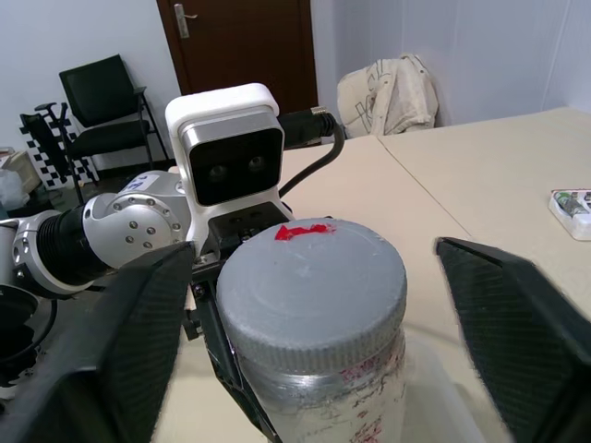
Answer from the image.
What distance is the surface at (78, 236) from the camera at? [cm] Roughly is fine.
Estimated at 24cm.
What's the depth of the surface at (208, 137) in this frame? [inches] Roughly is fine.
I'd say 6in.
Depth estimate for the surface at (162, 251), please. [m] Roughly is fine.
It's about 0.09m away.
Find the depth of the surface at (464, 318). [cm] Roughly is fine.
I'd say 9cm.
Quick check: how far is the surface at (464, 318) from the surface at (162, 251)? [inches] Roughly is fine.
Estimated: 3in.
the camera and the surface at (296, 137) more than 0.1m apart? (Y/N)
Y
